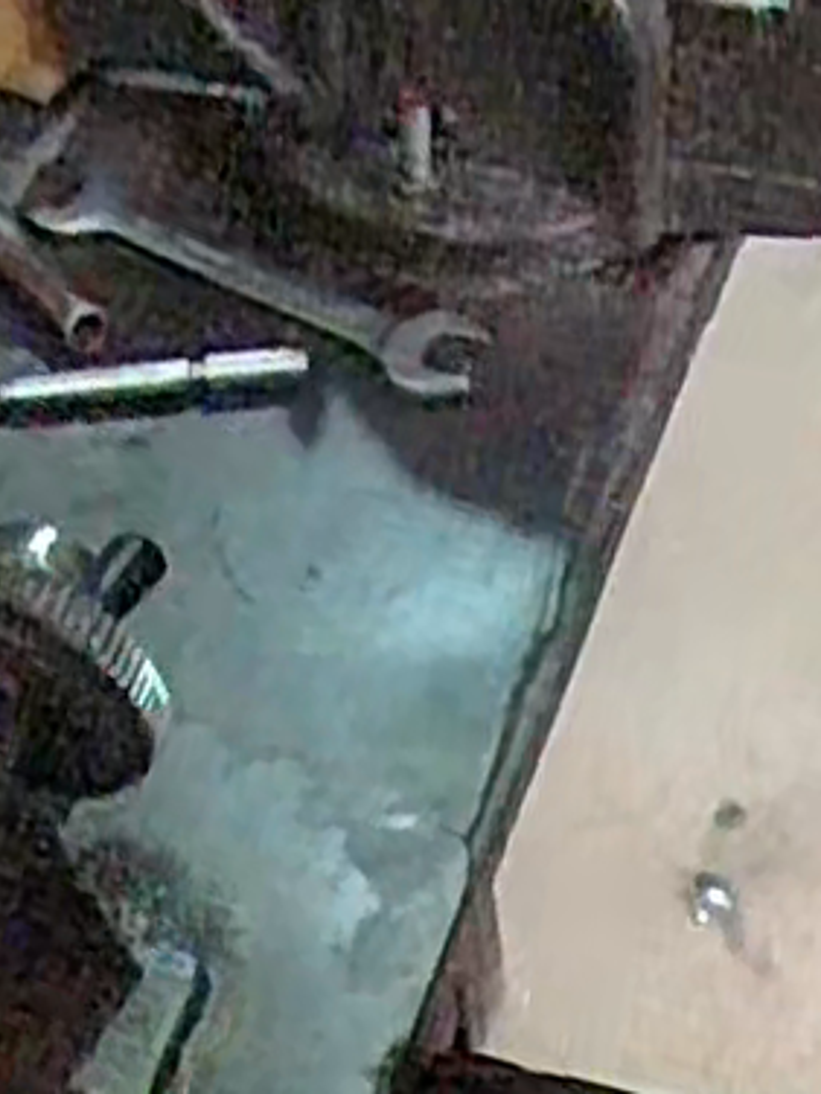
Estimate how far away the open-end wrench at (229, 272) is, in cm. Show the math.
Edges: (31, 208), (471, 372)
Real span parallel to the image plane ≈ 15.0 cm
Span in pixels = sqrt((471 - 31)^2 + (372 - 208)^2) = 470 px
Focal length ≈ 1850 px
Depth = focal length * real span / span in pixels = 1850 * 15.0 / 470 = 59.0 cm
